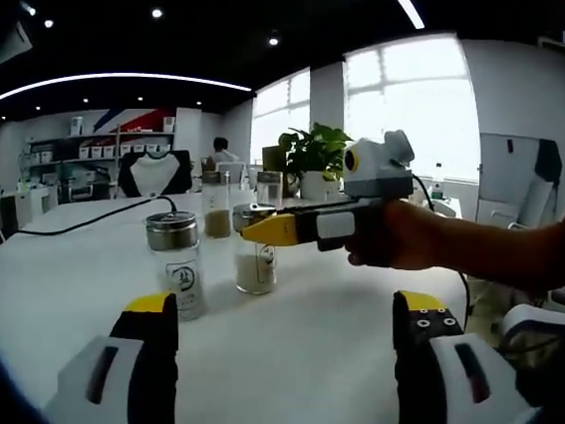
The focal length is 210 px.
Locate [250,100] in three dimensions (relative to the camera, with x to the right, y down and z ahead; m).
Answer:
(-0.725, -2.477, 4.163)

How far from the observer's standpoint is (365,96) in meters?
2.25

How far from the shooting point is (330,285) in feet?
0.74

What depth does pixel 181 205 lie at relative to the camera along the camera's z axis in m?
0.72

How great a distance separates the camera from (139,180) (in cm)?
98.1

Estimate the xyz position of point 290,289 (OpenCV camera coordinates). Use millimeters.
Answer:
(8, 84, 217)

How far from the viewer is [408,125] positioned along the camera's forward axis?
1.90 metres

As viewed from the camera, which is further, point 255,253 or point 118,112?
point 118,112

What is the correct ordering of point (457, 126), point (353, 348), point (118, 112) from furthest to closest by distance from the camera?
point (118, 112) → point (457, 126) → point (353, 348)

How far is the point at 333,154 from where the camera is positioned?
88.9 cm

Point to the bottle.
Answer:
(255, 262)

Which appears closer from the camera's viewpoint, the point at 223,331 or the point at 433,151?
the point at 223,331

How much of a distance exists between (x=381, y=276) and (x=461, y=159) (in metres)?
2.17

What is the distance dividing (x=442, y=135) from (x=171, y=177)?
2.44 m

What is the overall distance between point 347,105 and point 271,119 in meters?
1.70

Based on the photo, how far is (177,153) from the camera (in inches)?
43.10

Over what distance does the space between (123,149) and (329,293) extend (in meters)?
5.12

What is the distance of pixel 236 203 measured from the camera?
2.553 ft

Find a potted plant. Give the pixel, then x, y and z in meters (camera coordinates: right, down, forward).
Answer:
[315,155], at (0.148, -0.255, 0.912)
